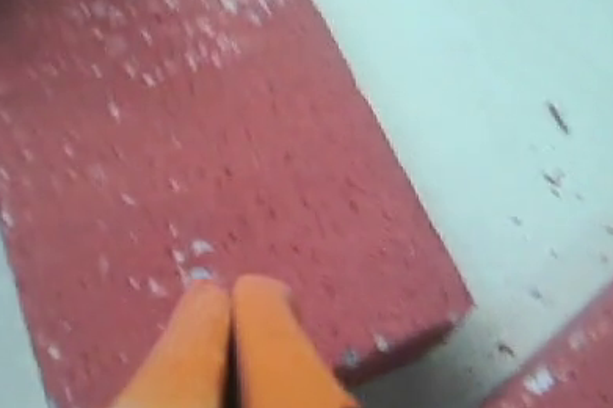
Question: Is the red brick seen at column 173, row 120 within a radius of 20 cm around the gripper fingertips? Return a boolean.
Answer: true

